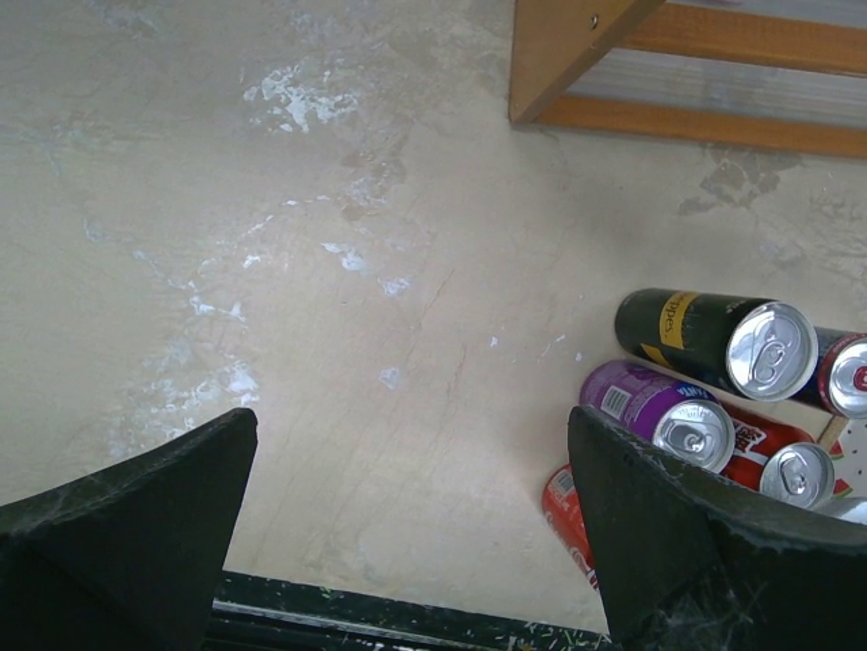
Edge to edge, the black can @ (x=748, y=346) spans 5.1 cm.
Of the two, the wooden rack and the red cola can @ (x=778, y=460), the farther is the red cola can.
